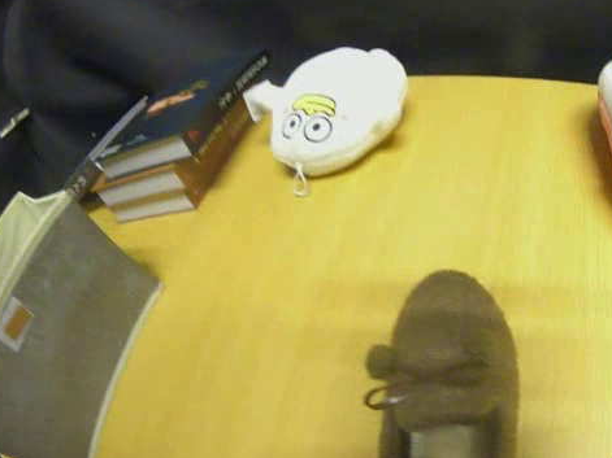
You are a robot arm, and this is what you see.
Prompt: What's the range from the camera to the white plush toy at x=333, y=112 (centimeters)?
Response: 45.0 cm.

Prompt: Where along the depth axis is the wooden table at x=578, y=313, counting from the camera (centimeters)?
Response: 26.3 cm.

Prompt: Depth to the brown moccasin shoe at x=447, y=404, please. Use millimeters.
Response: 195 mm.

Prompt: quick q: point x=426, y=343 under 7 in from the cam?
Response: No.

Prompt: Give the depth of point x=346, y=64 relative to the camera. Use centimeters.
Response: 47.4 cm.

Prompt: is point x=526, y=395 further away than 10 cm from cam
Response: Yes.

